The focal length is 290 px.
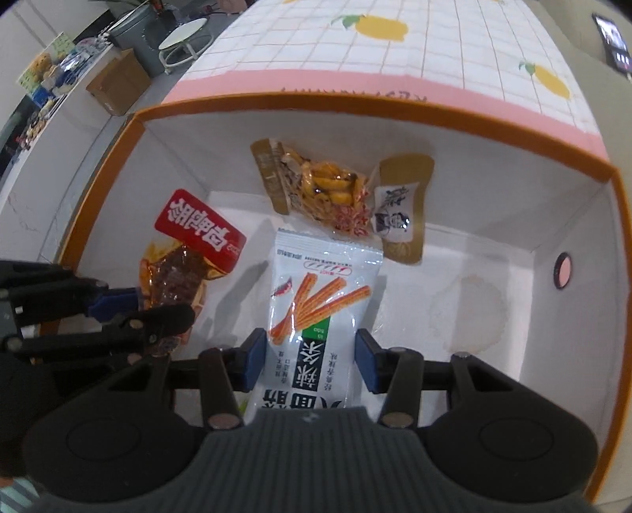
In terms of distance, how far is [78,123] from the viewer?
975mm

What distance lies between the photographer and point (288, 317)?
0.144 m

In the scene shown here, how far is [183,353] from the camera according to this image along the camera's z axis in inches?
8.43

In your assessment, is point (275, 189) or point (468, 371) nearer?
point (468, 371)

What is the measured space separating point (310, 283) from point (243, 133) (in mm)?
95

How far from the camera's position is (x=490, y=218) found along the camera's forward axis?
0.535 ft

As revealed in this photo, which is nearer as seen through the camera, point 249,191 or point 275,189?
point 275,189

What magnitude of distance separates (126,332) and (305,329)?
0.085m

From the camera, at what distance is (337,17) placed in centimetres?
33.4

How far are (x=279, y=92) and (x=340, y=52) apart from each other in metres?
0.256

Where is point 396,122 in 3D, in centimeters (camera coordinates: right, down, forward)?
(3.8, -6.6, 12.0)

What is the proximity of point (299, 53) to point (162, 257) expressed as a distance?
12.64 inches

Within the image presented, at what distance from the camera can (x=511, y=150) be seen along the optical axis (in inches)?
4.21

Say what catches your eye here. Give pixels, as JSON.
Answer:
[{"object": "orange-rimmed white box", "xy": [616, 205]}]

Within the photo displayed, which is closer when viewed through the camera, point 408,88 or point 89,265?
point 89,265

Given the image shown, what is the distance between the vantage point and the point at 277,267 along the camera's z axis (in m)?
0.150

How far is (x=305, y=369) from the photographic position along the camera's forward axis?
0.137 meters

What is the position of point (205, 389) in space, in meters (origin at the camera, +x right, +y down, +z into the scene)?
(-0.028, 0.032, 0.069)
